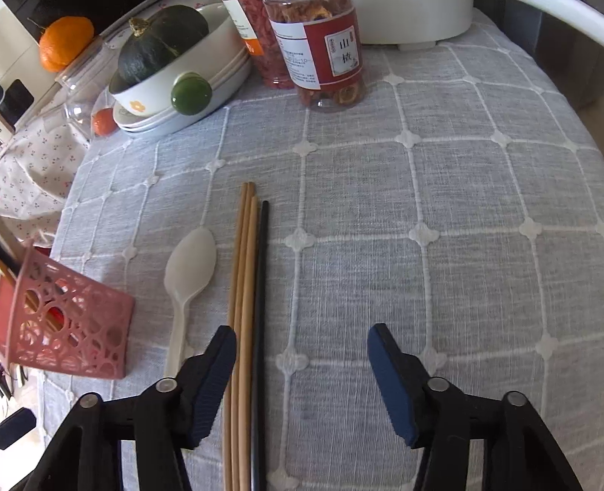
The estimated depth of the black chopstick seen at column 261, row 302 from the camera is 152 mm.
Measured from the camera, the white spoon seen at column 187, row 280 is 172 mm away.
Along the camera's viewing axis, the spot at pixel column 199, row 342 is 155 mm out.
Along the optical axis, the spot at pixel column 401, row 98 lies beyond the spot at pixel column 255, row 402 by 50 mm.
Of the spot at pixel column 499, row 328 and the spot at pixel column 275, row 277, the one sitting further away is the spot at pixel column 275, row 277.
